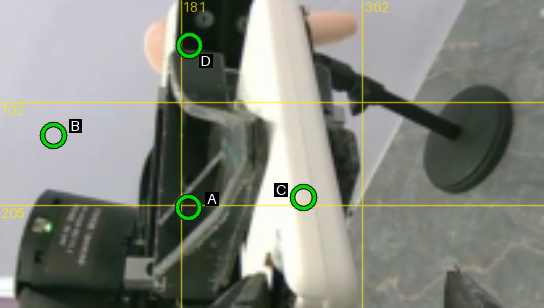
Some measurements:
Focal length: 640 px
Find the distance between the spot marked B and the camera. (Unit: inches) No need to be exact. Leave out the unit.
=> 30
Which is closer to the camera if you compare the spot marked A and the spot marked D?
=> spot marked A
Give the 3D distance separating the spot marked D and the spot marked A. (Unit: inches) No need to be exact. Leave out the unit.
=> 4
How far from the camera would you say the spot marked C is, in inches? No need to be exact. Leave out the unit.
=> 6
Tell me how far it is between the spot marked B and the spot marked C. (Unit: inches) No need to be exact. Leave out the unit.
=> 26
